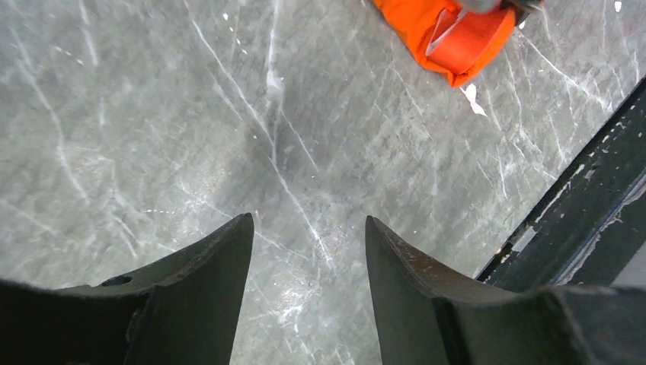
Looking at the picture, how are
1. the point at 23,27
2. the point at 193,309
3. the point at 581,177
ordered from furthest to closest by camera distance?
the point at 581,177, the point at 23,27, the point at 193,309

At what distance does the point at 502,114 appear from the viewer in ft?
1.003

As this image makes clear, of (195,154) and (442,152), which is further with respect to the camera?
(442,152)

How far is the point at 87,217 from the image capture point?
0.825 ft

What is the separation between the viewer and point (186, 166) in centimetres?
26.1

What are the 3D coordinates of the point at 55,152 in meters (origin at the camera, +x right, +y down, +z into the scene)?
(-0.199, -0.024, 0.243)

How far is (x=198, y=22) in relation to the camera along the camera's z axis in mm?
252

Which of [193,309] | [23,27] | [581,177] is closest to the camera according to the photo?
[193,309]

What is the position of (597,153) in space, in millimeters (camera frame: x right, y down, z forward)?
(278, -32, 328)

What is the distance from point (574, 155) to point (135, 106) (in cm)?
40.3

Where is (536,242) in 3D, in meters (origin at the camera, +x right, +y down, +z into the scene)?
(0.214, 0.058, 0.325)

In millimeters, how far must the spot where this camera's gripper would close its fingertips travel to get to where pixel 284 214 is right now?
132

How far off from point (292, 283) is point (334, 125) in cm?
14.1

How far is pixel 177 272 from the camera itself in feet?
0.268

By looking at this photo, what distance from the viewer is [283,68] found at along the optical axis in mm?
267

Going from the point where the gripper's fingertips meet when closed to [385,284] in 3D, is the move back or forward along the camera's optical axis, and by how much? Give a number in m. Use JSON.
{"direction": "back", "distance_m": 0.047}

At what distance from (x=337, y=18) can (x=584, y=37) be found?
0.801ft

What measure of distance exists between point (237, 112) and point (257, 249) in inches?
4.52

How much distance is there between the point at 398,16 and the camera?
258mm

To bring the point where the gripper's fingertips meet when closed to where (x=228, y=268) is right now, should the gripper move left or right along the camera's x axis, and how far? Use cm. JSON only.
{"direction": "left", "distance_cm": 2.5}

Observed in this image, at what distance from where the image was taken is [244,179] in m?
0.270

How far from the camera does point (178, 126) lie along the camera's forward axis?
0.842ft

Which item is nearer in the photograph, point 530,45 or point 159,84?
point 159,84

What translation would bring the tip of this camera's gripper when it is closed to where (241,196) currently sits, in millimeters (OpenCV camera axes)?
(-60, -8, 122)

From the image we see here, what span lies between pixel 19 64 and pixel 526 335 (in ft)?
1.074

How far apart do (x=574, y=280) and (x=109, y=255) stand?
17.12 inches

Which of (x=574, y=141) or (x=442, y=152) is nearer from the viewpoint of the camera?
(x=442, y=152)
